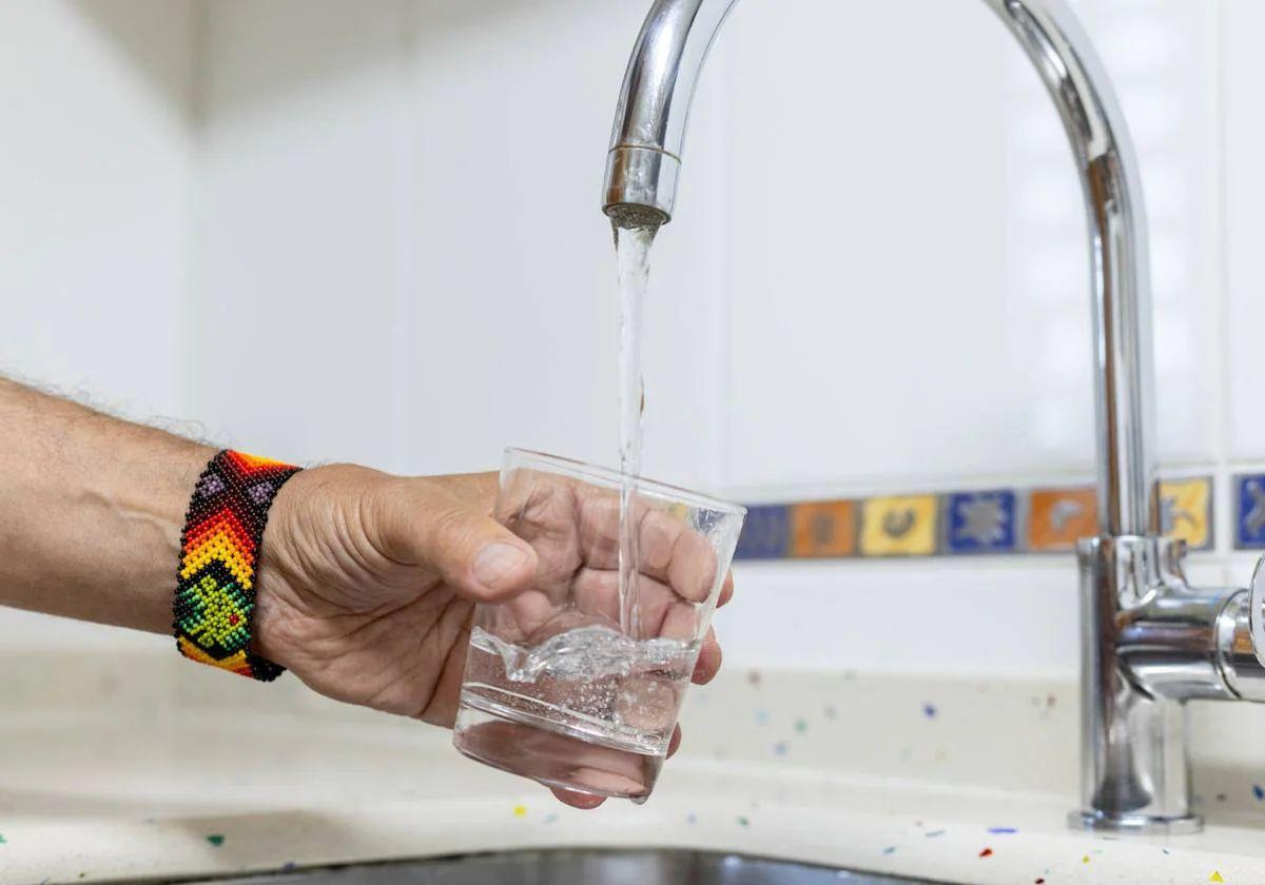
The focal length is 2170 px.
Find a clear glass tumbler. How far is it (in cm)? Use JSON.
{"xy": [582, 633], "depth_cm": 58.5}
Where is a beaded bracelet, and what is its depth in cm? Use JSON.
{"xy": [226, 563], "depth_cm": 69.5}
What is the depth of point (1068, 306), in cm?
85.1
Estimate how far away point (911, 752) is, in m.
0.871
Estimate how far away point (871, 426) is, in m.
0.909
